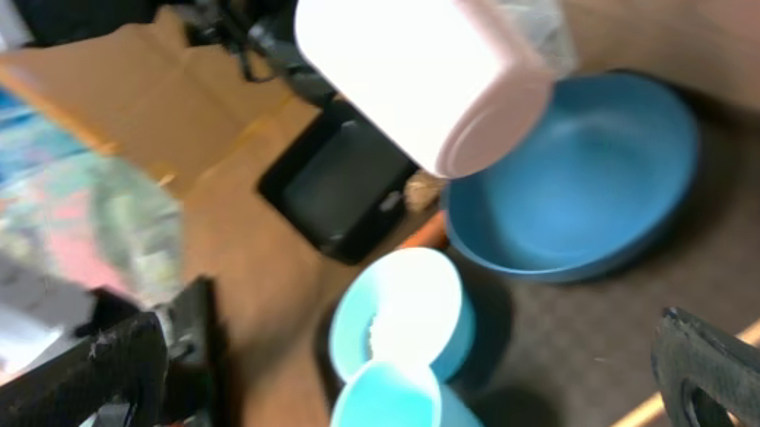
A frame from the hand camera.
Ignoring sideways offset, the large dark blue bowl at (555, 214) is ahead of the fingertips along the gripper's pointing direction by 28 centimetres.
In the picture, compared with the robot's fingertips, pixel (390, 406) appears lower.
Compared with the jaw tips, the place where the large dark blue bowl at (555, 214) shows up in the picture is higher.
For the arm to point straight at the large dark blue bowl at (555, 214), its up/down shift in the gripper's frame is 12 centimetres down.
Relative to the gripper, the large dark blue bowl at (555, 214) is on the right.
